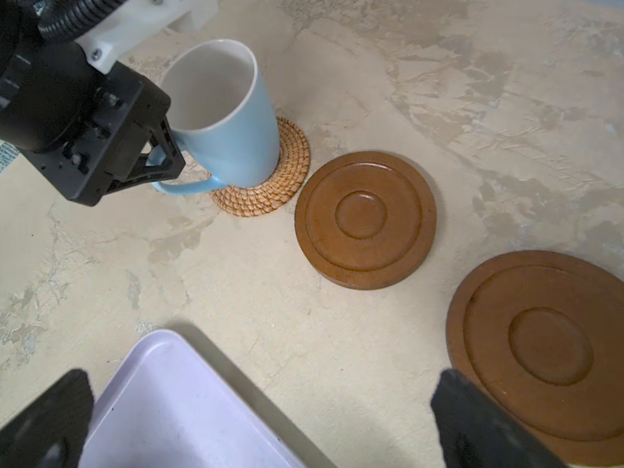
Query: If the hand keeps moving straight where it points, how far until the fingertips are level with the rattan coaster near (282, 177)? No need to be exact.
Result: approx. 0.24 metres
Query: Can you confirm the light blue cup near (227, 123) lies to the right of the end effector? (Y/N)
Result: N
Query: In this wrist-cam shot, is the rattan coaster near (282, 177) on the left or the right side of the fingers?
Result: right
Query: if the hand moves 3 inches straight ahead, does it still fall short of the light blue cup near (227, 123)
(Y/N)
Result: Y
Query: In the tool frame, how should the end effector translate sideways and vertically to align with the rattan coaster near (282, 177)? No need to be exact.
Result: right by 0.02 metres, down by 0.05 metres
